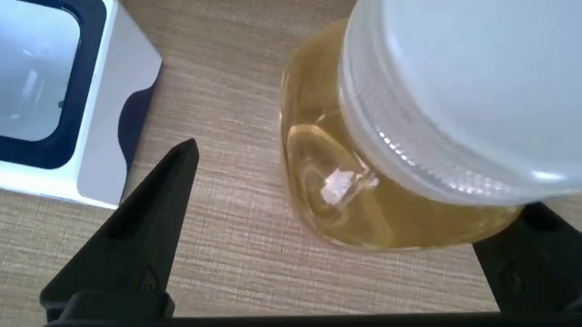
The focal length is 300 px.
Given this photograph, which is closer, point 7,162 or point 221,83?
point 7,162

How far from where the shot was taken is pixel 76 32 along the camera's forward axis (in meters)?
0.15

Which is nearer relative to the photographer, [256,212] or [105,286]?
[105,286]

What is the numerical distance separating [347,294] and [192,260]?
105mm

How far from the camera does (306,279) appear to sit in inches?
7.76

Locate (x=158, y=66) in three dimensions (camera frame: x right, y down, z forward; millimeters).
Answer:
(-88, -64, 197)

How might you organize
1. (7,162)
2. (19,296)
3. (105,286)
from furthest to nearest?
(19,296)
(7,162)
(105,286)

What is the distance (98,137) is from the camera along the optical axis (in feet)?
0.49

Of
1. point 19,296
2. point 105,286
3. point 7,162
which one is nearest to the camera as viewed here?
point 105,286

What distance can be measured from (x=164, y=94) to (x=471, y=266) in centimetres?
25.3

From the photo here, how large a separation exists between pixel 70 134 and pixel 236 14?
15.3 centimetres

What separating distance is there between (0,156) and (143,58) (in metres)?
0.09

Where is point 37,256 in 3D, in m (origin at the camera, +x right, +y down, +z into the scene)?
(-0.157, 0.059, 0.182)

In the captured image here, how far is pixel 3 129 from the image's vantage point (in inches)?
5.58

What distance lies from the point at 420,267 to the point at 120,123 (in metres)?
0.21

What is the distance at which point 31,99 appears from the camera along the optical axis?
14.4 cm

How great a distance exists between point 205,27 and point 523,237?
23.2 cm

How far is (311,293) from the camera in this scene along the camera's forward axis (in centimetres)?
19.6

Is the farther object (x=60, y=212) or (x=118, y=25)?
(x=60, y=212)

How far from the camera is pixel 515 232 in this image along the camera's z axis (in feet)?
0.26

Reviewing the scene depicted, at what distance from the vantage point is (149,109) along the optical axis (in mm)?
207

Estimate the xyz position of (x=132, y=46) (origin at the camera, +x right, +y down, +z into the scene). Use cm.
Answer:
(-8.7, -6.4, 16.2)

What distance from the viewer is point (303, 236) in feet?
0.67
